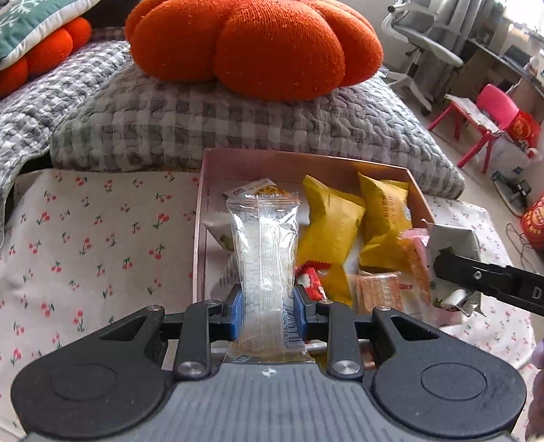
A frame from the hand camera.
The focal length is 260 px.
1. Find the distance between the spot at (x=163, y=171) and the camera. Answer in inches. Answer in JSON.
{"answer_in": 11.1}
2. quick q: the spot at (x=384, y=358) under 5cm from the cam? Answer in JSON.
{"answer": false}
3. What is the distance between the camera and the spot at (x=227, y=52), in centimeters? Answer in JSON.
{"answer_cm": 21.4}
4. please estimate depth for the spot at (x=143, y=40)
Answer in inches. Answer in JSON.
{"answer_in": 8.4}
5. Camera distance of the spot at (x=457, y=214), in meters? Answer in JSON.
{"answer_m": 0.354}
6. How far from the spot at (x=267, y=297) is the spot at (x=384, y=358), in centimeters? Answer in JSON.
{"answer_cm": 7.8}
